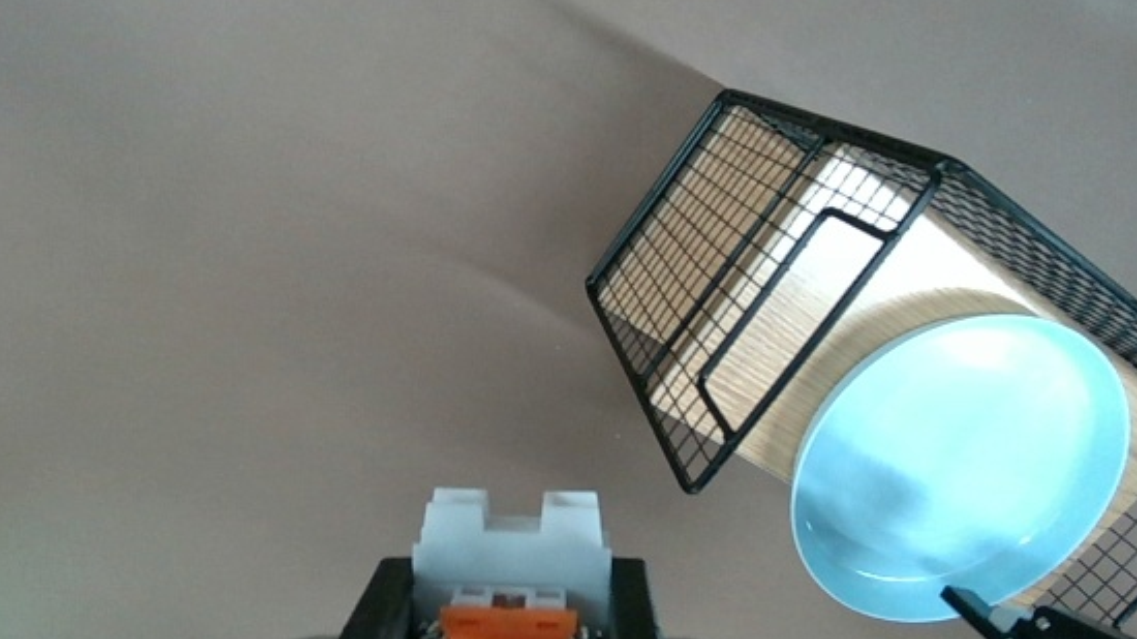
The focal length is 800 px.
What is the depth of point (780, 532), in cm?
63.5
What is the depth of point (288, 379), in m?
0.54
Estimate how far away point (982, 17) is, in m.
0.51
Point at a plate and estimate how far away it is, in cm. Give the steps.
Pixel: (964, 455)
Endpoints: (792, 519), (1127, 412)
Size in the image = sqrt((1127 - 792)^2 + (519 - 412)^2) = 352 px
Real size ≈ 18.5 cm
Depth = focal length * real size / size in the image = 800 * 18.5 / 352 = 42.0 cm
